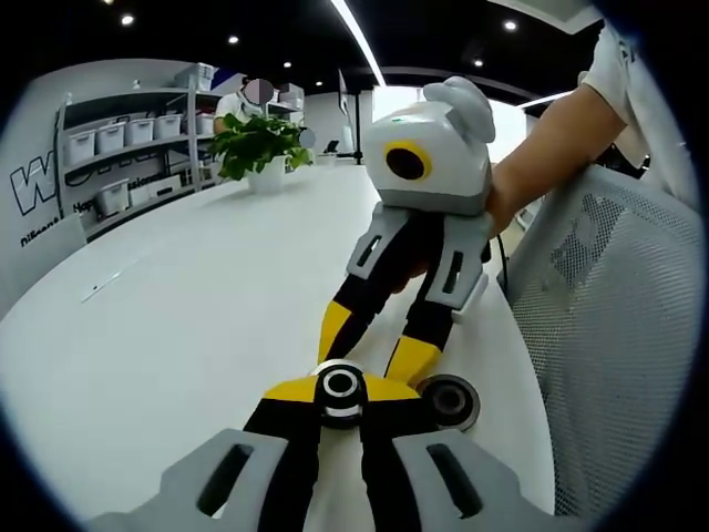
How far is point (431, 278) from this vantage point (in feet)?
0.439

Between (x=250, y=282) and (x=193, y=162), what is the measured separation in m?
2.451

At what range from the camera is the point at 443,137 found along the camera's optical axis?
0.327ft

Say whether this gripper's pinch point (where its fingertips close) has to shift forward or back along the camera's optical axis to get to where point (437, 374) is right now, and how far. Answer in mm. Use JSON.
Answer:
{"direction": "forward", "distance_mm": 31}

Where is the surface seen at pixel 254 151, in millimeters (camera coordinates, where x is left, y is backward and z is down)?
(312, -640, -382)

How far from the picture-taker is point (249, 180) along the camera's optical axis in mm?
720

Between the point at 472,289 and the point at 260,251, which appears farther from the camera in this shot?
the point at 260,251

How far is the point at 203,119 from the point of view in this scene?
176.4 centimetres

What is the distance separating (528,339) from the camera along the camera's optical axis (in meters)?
0.178

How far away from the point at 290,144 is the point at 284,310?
668 mm

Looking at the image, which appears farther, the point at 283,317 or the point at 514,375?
the point at 283,317

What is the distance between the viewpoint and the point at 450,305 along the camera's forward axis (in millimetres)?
120

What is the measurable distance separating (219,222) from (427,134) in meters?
0.513

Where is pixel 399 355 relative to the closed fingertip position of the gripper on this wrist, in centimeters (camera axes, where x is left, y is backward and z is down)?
(-2.3, -0.6, -1.2)

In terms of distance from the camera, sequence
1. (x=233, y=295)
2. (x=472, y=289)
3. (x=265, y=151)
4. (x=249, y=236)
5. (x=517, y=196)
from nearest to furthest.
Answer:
(x=472, y=289)
(x=517, y=196)
(x=233, y=295)
(x=249, y=236)
(x=265, y=151)

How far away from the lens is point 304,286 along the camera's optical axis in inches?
9.71

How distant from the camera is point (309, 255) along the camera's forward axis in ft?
1.020

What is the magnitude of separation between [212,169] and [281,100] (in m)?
2.289

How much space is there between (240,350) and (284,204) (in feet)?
1.597

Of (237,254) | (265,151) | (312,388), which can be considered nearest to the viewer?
(312,388)

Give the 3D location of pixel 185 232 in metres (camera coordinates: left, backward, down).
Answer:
(0.382, -0.439, -0.087)

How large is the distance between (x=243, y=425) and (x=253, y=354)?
0.062 m

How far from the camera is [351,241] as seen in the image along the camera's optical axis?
35.4 centimetres

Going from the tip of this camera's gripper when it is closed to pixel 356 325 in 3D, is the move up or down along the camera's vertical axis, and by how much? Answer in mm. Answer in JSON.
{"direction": "up", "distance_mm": 23}

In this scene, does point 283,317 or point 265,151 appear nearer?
point 283,317

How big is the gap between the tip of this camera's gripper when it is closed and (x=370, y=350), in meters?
0.055

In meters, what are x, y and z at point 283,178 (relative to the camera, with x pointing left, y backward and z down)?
(0.243, -0.770, -0.325)
